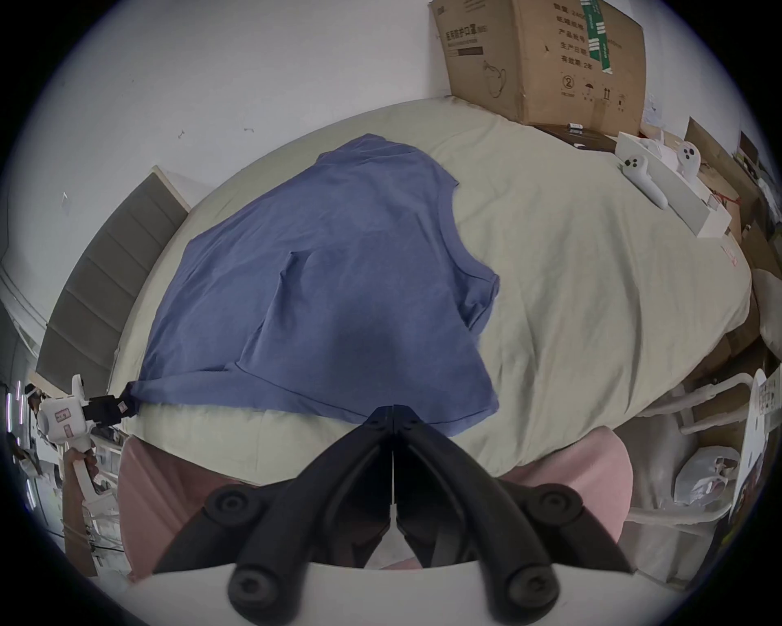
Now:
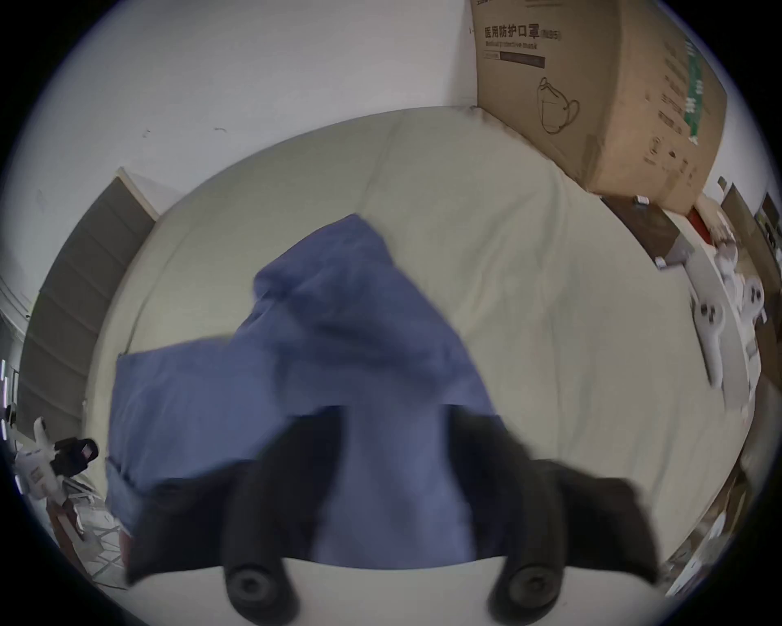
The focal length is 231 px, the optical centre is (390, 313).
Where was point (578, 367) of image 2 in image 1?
[499, 172]
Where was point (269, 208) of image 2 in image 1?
[306, 160]
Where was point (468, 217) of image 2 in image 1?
[431, 139]
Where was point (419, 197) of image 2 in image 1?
[403, 137]
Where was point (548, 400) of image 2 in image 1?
[479, 181]
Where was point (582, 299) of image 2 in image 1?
[501, 154]
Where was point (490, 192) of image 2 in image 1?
[447, 129]
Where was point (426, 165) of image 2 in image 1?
[408, 126]
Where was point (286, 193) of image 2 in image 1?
[318, 152]
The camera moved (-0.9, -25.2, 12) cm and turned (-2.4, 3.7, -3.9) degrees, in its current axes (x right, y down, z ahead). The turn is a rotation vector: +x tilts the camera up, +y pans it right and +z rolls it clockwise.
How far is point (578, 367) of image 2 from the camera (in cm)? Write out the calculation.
Same point in image 1: (499, 172)
Lens distortion: too large to triangulate
Estimated depth ≈ 15.4 cm
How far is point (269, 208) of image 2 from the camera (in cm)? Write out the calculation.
Same point in image 1: (306, 160)
Lens distortion: too large to triangulate
Estimated depth ≈ 34.8 cm
